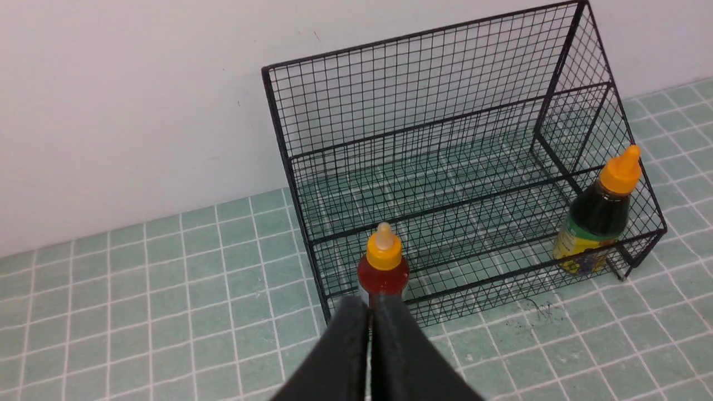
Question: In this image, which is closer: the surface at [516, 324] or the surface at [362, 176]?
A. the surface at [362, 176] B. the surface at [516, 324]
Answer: B.

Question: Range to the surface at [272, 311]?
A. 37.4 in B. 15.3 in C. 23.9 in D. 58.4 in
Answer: C.

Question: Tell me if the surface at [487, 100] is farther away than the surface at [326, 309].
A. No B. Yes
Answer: B.

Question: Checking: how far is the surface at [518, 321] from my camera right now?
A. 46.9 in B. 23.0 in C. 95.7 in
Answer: B.

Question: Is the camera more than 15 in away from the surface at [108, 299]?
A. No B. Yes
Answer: B.

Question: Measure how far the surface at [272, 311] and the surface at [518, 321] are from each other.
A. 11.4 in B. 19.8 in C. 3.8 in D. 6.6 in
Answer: A.

